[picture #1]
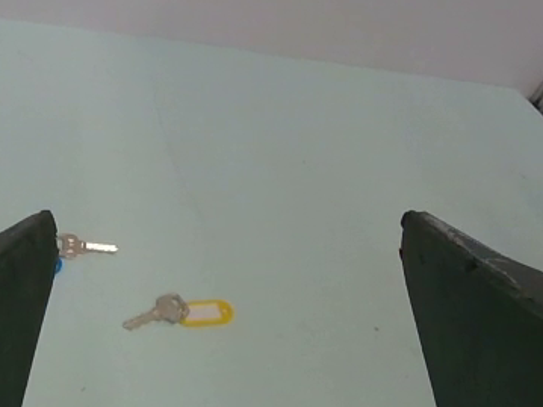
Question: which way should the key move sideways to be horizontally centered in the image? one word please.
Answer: Right.

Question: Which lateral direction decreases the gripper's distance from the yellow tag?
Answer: Left.

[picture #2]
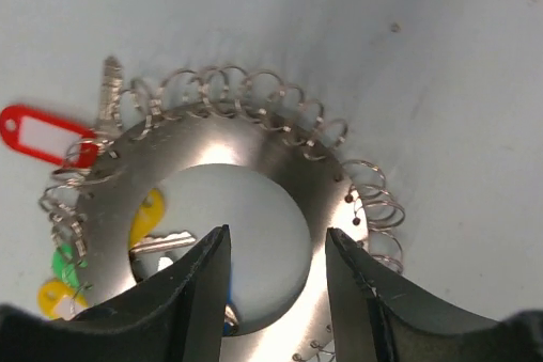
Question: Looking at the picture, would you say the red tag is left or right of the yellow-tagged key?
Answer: Left.

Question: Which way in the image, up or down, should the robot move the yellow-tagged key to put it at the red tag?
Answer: Up.

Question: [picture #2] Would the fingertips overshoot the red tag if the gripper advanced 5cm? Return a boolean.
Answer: False

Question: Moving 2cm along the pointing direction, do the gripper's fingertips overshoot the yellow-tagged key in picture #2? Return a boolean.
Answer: False

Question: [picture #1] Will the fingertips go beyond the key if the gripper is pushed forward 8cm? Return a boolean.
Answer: False

